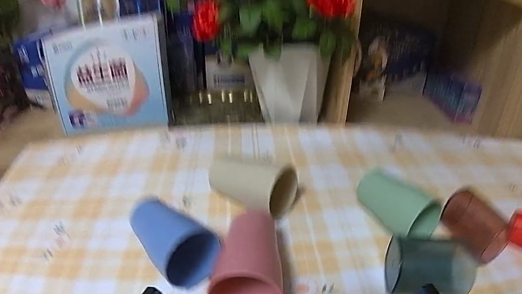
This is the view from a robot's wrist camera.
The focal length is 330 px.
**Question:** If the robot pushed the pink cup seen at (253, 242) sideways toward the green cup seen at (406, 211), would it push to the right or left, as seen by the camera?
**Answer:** right

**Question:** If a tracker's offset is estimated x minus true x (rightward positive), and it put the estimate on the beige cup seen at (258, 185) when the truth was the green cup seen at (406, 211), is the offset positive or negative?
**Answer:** negative

